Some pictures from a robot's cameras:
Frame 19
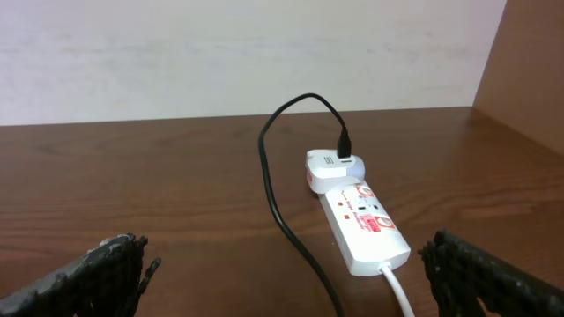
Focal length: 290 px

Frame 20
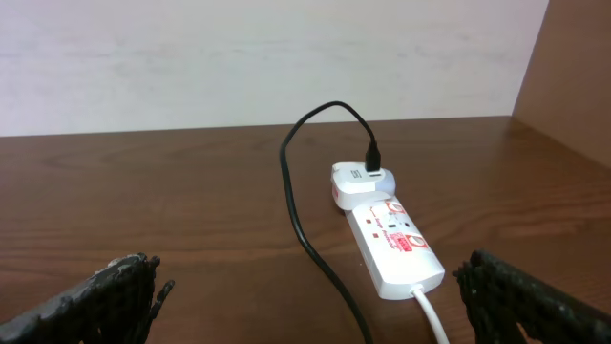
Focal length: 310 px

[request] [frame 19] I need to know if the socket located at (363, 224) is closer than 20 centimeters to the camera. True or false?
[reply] false
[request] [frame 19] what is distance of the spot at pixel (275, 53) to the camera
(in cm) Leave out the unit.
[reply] 55.2
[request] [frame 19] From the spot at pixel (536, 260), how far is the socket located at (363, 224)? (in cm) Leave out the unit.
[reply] 17.9
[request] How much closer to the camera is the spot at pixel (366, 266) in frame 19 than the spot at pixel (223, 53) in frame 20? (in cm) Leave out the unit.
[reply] 26.5
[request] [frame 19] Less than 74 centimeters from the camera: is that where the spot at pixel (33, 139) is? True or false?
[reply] true
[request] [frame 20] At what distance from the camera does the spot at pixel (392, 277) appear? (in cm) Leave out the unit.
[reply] 26.8
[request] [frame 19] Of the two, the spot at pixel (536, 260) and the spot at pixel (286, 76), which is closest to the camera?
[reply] spot at pixel (536, 260)
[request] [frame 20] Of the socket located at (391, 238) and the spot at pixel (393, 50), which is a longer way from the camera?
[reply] spot at pixel (393, 50)
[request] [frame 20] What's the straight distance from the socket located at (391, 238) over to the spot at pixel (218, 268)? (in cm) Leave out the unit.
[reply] 17.3
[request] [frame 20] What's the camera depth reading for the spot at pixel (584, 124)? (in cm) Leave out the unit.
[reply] 51.3
